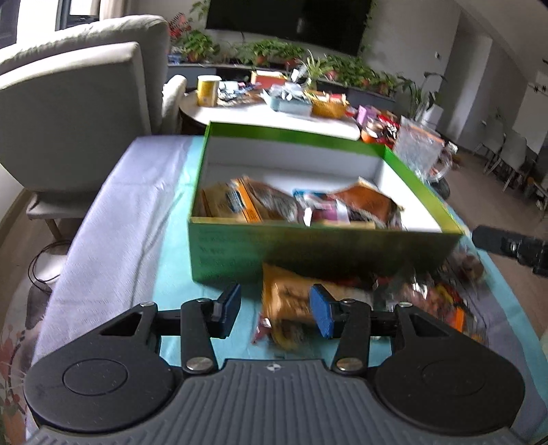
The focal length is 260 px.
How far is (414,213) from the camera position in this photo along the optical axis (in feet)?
1.019

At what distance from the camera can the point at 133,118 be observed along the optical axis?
1.587 feet

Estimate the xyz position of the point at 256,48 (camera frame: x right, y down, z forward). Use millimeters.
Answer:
(-155, -1663, 1933)

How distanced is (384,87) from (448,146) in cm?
105.8

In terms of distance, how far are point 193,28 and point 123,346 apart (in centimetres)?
266.2

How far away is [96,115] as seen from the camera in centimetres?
43.1

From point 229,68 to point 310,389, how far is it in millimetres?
2469

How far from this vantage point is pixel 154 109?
58.9 cm

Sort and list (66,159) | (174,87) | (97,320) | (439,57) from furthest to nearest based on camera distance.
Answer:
1. (439,57)
2. (174,87)
3. (66,159)
4. (97,320)

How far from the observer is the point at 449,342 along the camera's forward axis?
2.35 inches

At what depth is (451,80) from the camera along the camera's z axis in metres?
2.751

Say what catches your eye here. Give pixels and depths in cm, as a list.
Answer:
- green box [308,250]: 20.3 cm
- orange packet [287,298]: 17.8 cm
- grey armchair [75,102]: 37.3 cm

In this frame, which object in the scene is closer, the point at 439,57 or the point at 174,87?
the point at 174,87

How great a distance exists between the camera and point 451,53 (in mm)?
2432

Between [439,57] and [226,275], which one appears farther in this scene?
[439,57]

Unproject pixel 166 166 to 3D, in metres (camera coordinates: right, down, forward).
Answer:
(-0.154, -0.092, 0.341)

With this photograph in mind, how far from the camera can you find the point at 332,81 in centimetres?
225.6

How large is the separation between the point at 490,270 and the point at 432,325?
364 millimetres
